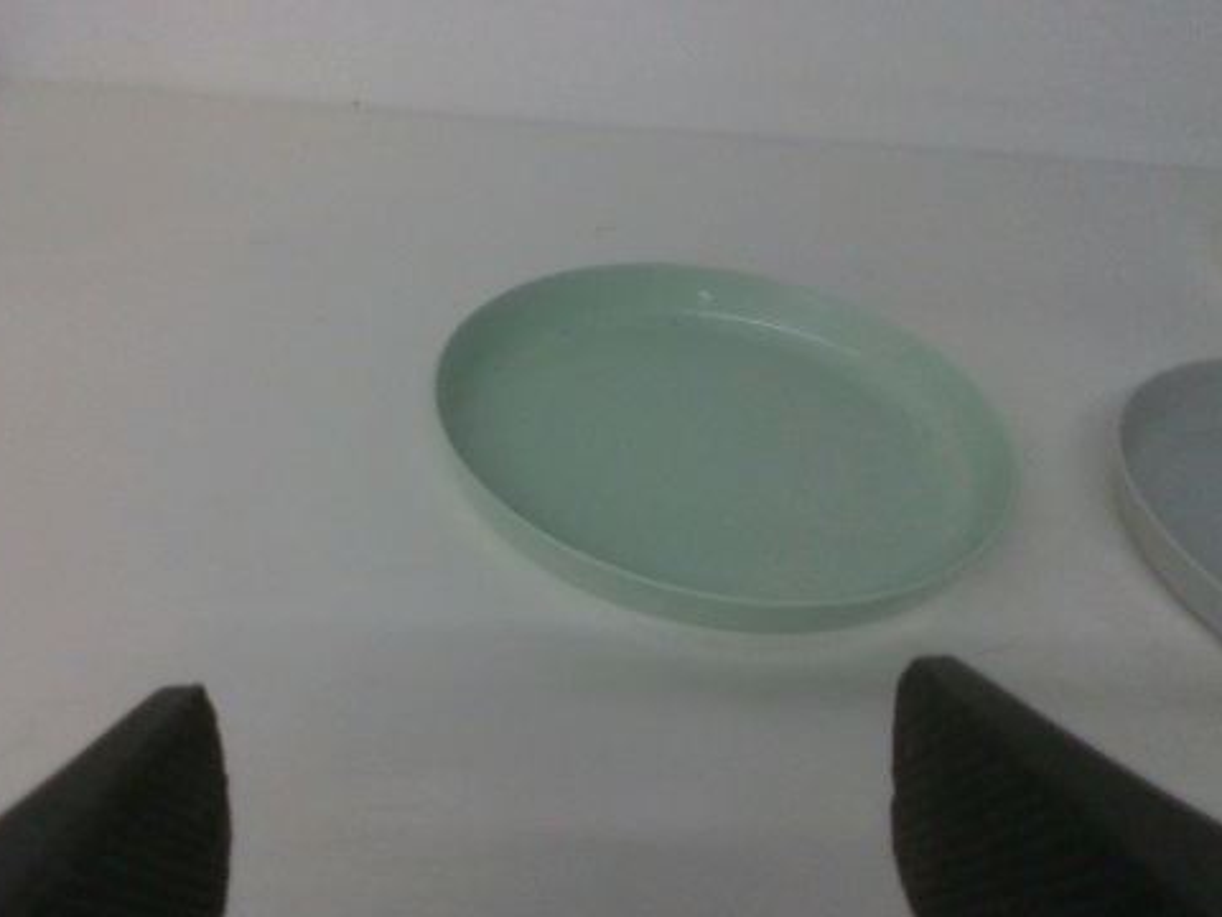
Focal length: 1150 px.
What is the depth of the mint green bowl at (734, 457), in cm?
35.8
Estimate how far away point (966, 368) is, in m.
0.441
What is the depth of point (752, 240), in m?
0.516
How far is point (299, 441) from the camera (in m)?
0.368
